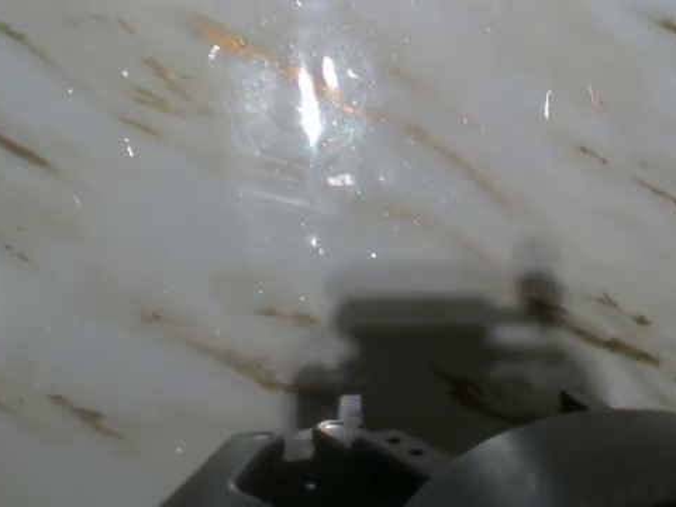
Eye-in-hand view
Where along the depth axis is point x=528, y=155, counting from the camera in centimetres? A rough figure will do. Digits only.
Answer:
42
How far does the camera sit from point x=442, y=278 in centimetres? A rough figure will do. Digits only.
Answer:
43
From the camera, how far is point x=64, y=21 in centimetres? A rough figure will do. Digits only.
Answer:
41
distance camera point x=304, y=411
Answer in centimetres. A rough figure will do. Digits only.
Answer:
44
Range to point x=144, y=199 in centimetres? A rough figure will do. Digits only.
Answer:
42
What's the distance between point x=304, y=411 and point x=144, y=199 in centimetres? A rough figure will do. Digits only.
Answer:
18
